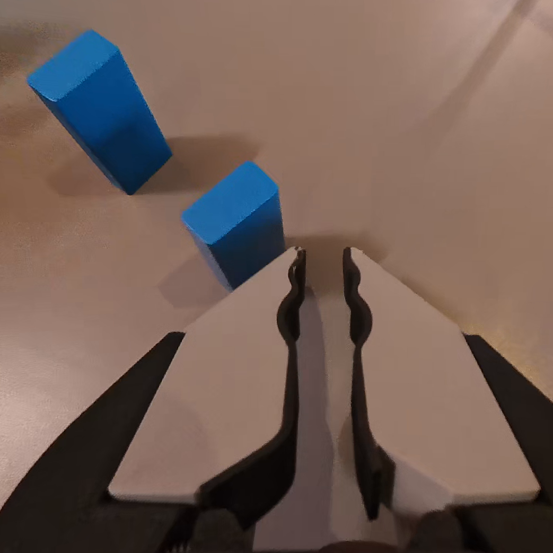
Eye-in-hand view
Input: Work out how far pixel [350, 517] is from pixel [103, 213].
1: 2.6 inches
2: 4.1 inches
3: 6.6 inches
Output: 3
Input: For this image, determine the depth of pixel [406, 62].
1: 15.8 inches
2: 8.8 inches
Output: 2
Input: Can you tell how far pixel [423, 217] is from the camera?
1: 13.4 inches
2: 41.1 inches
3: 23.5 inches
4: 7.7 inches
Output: 4
